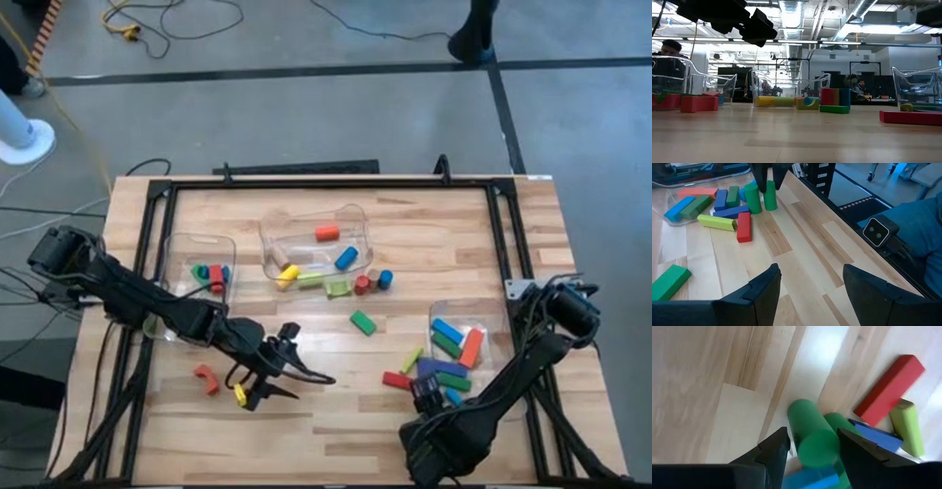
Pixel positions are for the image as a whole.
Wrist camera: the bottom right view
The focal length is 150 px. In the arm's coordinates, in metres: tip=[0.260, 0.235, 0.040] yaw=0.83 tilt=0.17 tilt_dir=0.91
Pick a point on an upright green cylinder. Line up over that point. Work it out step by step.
Upright green cylinder: pixel (816, 444)
Going straight down, the gripper lands at: (813, 433)
Gap right in the picture ≈ -0.003 m
Gap up in the picture ≈ 0.002 m
Picture right, in the arm's axes = (cos(yaw), sin(yaw)) = (cos(0.83), sin(0.83)) = (0.675, 0.738)
Picture up, in the arm's axes = (-sin(yaw), cos(yaw)) = (-0.738, 0.675)
Move = gap right × picture right + gap up × picture up = -0.003 × (0.675, 0.738) + 0.002 × (-0.738, 0.675) = (-0.004, -0.001) m
New position = tip + move = (0.260, 0.235) + (-0.004, -0.001) = (0.256, 0.234) m
Length of the move = √((-0.004)² + (-0.001)²) = 0.004 m
Lined up already (within 0.02 m)? 0.004 < 0.02, so yes
